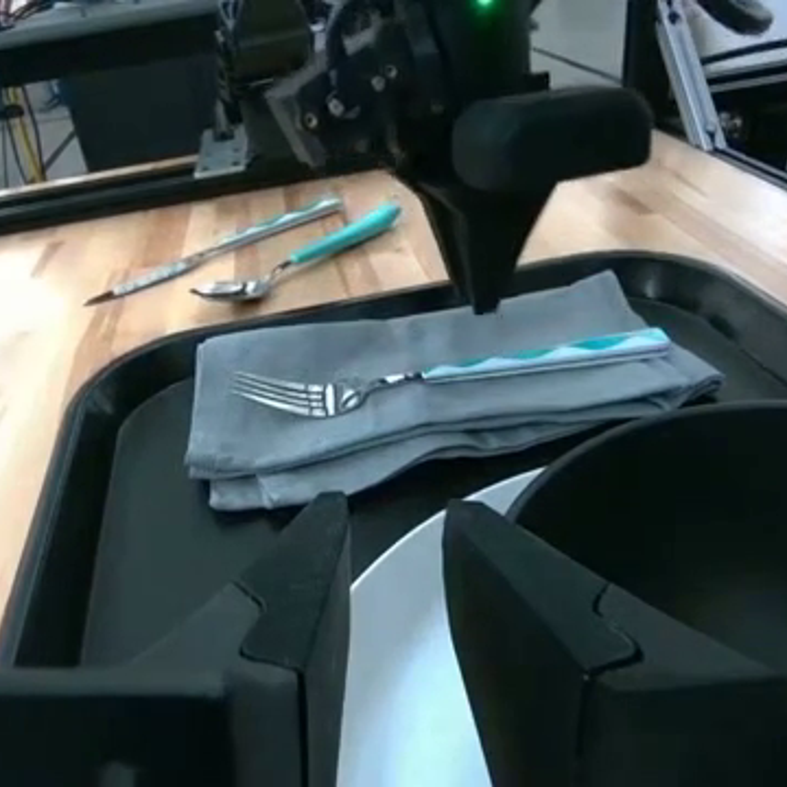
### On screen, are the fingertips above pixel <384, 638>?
yes

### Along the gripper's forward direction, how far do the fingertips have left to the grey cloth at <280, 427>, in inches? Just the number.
8.1

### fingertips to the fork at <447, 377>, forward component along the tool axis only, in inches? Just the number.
8.9

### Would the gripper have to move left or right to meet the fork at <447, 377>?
right

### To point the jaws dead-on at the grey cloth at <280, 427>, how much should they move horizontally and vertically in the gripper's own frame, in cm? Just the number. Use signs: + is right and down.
[-3.4, 6.7]

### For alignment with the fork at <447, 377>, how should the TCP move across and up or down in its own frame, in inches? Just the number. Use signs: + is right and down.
[1.7, 2.0]

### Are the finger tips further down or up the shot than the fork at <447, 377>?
down

